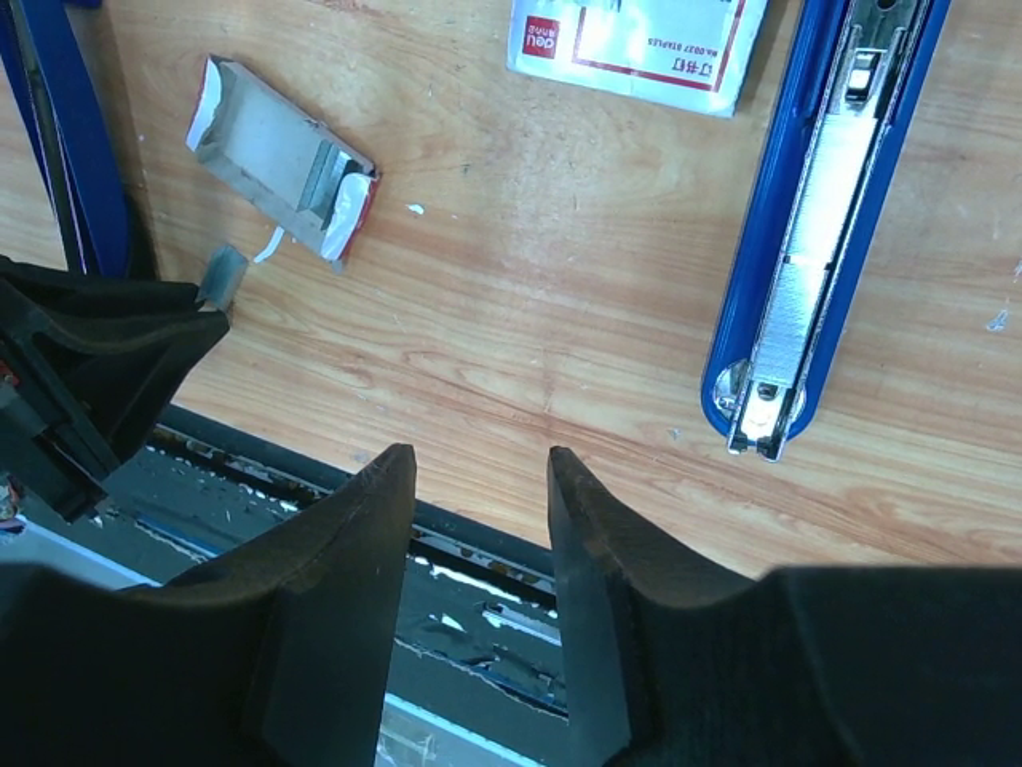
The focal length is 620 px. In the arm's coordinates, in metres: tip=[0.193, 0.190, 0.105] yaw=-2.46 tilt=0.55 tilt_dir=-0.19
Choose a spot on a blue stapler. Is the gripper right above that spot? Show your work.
Blue stapler: pixel (859, 51)
Where the gripper would land: (583, 328)
Offset right in the image ≈ 0.068 m
Offset up in the image ≈ 0.089 m
Image right, in the arm's axes = (cos(yaw), sin(yaw)) = (cos(-2.46), sin(-2.46)) = (-0.777, -0.630)
Image up, in the arm's axes = (-sin(yaw), cos(yaw)) = (0.630, -0.777)
Move = offset right * image right + offset up * image up = 0.068 * (-0.777, -0.630) + 0.089 * (0.630, -0.777) = (0.003, -0.112) m
New position = tip + move = (0.193, 0.190) + (0.003, -0.112) = (0.196, 0.078) m
Distance to move = sqrt(0.003^2 + (-0.112)^2) = 0.112 m
Lined up (within 0.02 m)? 0.112 >= 0.02, so no
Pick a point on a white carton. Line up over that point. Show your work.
White carton: pixel (679, 55)
Where the gripper would land: (583, 328)
Offset right in the image ≈ 0.026 m
Offset up in the image ≈ 0.089 m
Image right, in the arm's axes = (cos(yaw), sin(yaw)) = (cos(-2.46), sin(-2.46)) = (-0.777, -0.630)
Image up, in the arm's axes = (-sin(yaw), cos(yaw)) = (0.630, -0.777)
Move = offset right * image right + offset up * image up = 0.026 * (-0.777, -0.630) + 0.089 * (0.630, -0.777) = (0.036, -0.086) m
New position = tip + move = (0.193, 0.190) + (0.036, -0.086) = (0.229, 0.104) m
Distance to move = sqrt(0.036^2 + (-0.086)^2) = 0.093 m
Already lined up (within 0.02 m)? 0.093 >= 0.02, so no
